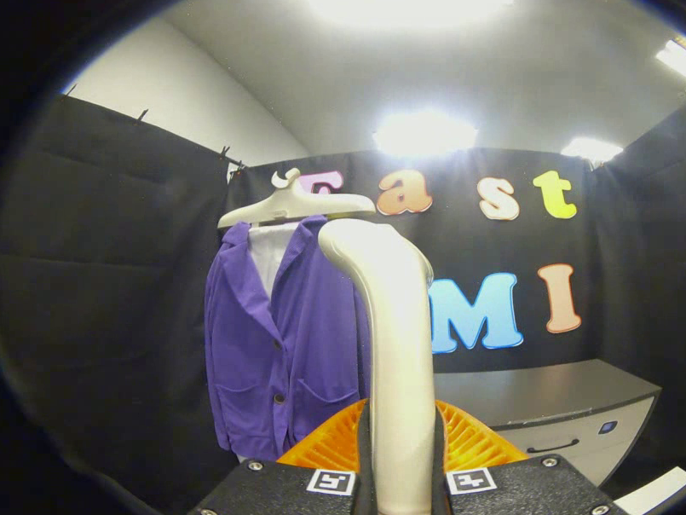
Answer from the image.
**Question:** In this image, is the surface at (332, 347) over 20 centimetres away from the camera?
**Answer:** Yep.

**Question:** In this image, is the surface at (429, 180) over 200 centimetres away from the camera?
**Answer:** Nope.

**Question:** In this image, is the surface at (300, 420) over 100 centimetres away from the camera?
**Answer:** Nope.

